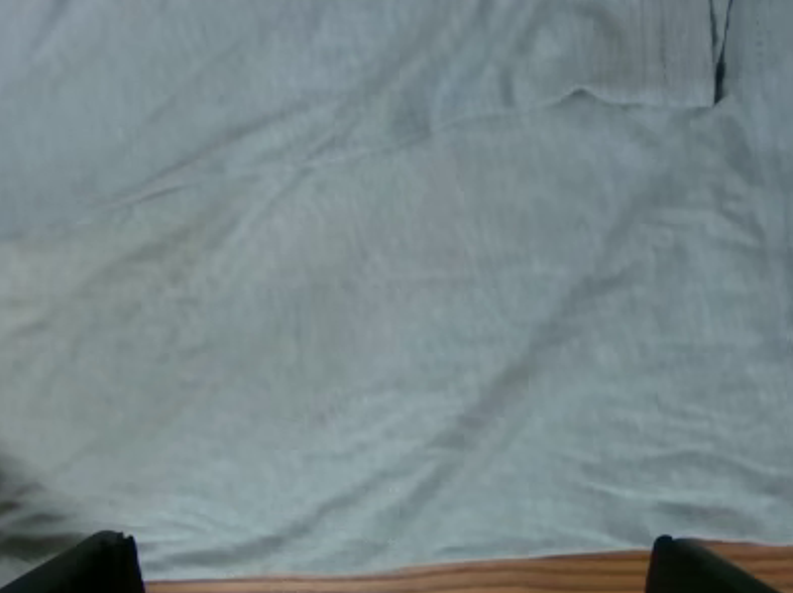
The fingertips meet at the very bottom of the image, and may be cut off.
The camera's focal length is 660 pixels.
How far do I shift left or right to line up with the cloth at (x=321, y=257)?
A: right 3.2cm
B: left 3.2cm
=> B: left 3.2cm
